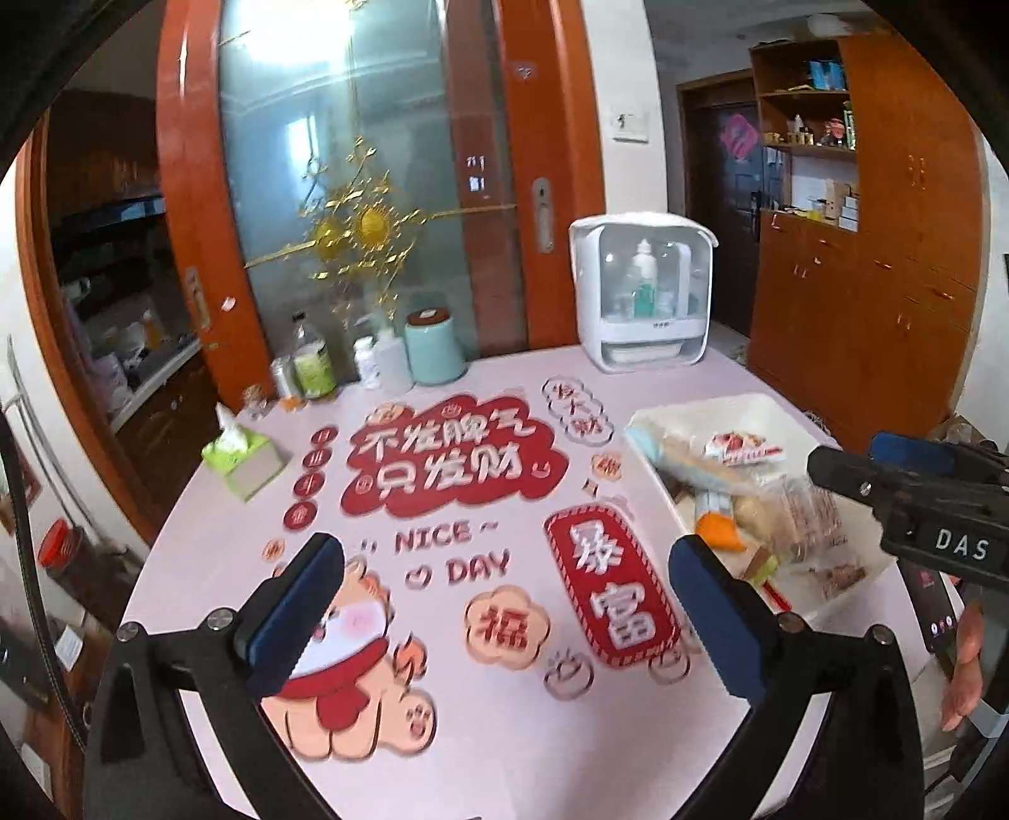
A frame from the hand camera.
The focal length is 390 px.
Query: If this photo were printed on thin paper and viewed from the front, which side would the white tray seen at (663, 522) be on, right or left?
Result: right
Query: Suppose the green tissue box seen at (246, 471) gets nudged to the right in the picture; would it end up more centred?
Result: yes
